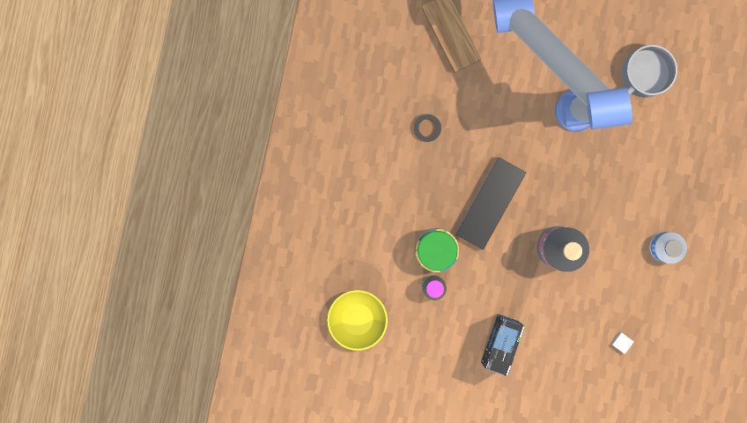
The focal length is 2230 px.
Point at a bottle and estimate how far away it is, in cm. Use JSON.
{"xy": [563, 248], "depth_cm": 369.8}
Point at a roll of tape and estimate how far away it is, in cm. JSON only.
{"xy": [420, 135], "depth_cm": 395.3}
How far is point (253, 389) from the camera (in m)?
3.974
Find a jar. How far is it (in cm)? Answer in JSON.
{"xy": [437, 250], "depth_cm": 385.9}
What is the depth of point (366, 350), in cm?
397.4
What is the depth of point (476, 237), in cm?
393.3
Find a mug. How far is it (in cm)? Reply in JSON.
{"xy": [649, 71], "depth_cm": 396.7}
